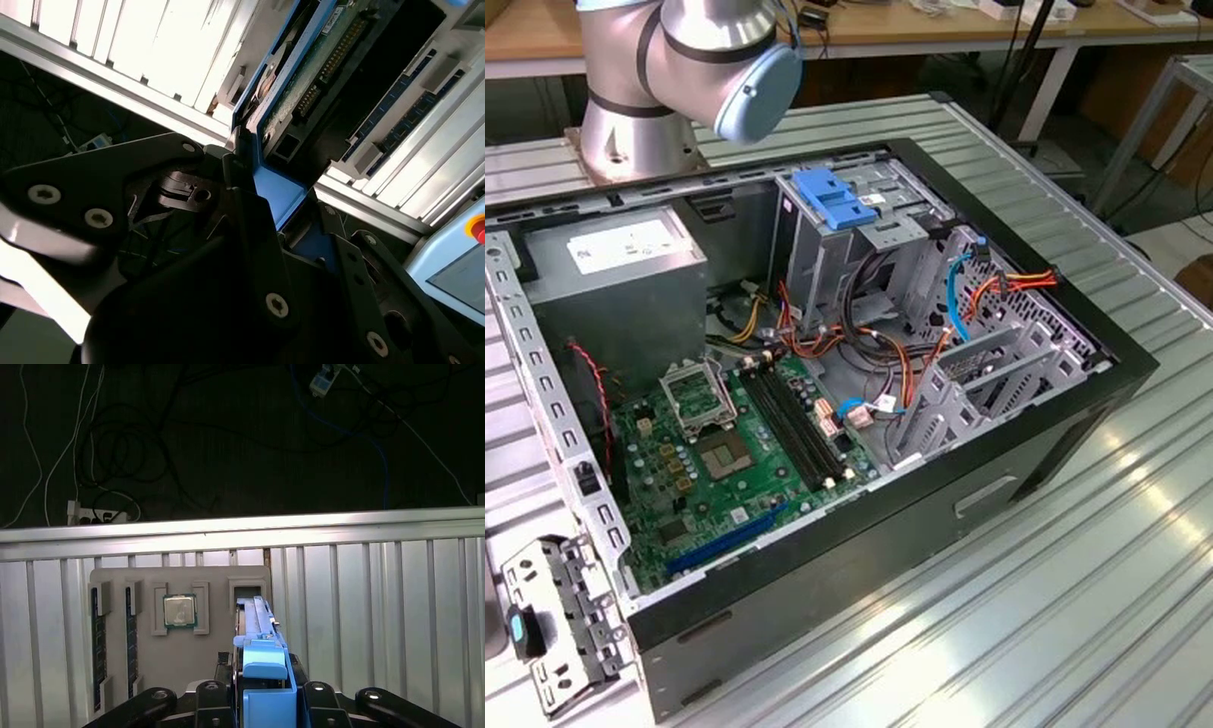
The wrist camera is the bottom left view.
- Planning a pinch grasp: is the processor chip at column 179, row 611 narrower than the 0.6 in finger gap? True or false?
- False.
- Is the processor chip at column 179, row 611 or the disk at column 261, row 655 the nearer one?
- The disk.
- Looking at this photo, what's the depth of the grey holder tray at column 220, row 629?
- About 13.6 in.
